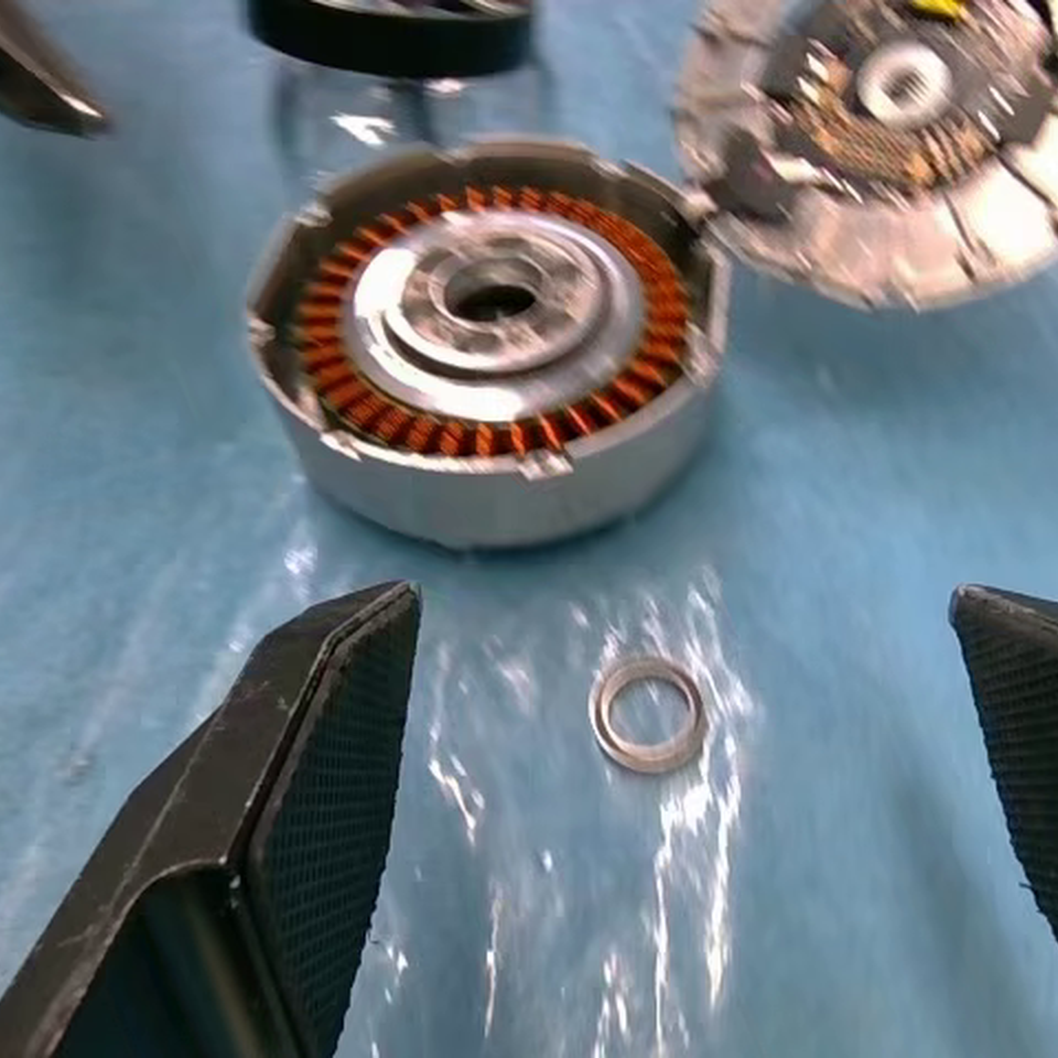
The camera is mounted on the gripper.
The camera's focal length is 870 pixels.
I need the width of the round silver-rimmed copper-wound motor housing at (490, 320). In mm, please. 87 millimetres or so.
